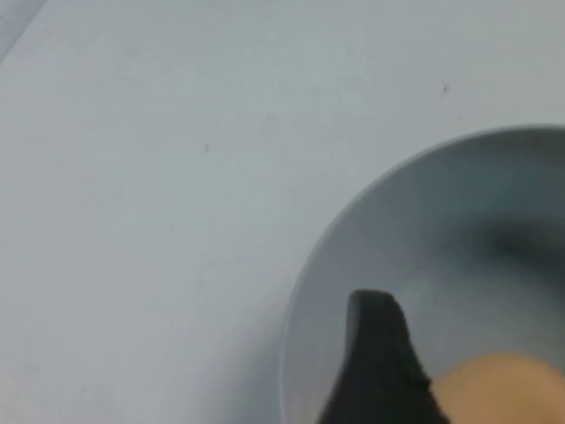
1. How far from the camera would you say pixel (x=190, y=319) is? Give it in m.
0.287 m from the camera.
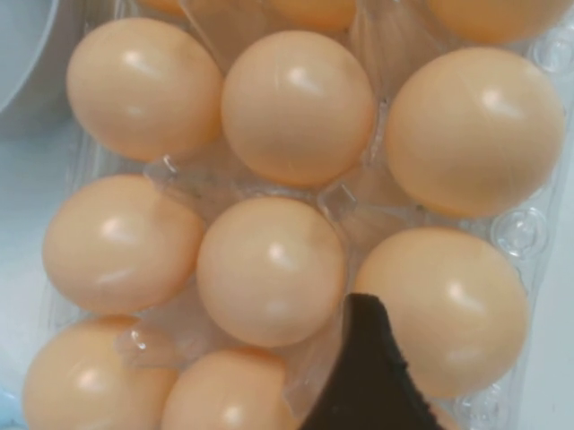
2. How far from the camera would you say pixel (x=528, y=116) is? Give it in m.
0.135 m from the camera.
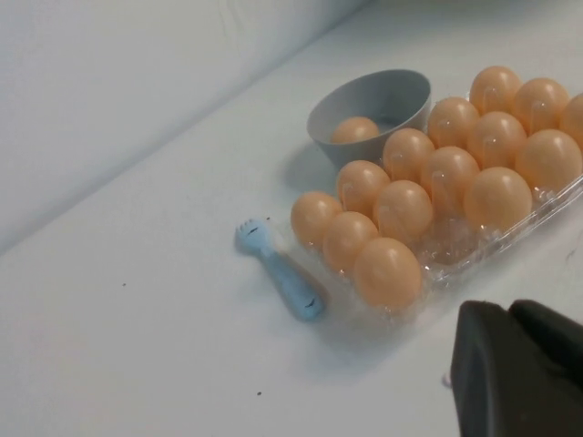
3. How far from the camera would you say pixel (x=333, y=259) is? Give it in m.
0.376 m from the camera.
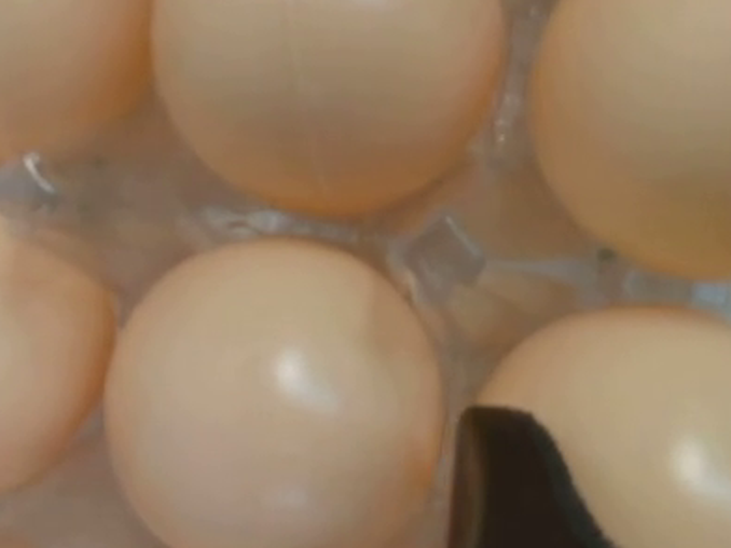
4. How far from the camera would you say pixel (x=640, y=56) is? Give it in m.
0.122 m from the camera.
